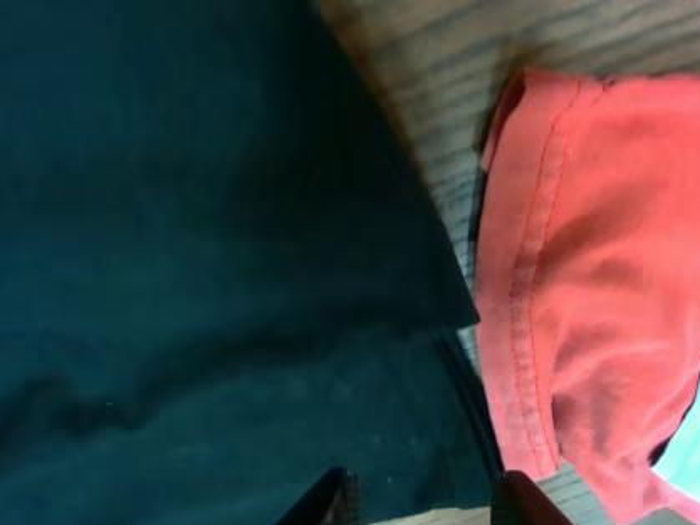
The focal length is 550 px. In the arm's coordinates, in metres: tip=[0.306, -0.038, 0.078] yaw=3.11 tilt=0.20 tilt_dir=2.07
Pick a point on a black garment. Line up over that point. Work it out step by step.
Black garment: at (180, 299)
Going straight down, the gripper lands at: (396, 261)
Error right in the picture ≈ -0.067 m
Error up in the picture ≈ -0.011 m
Picture right, in the arm's axes = (cos(yaw), sin(yaw)) = (cos(3.11), sin(3.11)) = (-1.000, 0.032)
Picture up, in the arm's axes = (-sin(yaw), cos(yaw)) = (-0.032, -1.000)
Move = error right · picture right + error up · picture up = -0.067 · (-1.000, 0.032) + (-0.011) · (-0.032, -1.000) = (0.067, 0.009) m
Target = tip + move = (0.306, -0.038) + (0.067, 0.009) = (0.373, -0.029) m
Distance to move = √(0.067² + 0.009²) = 0.068 m
Lined up to begin with (within 0.02 m)? 0.068 ≥ 0.02, so no
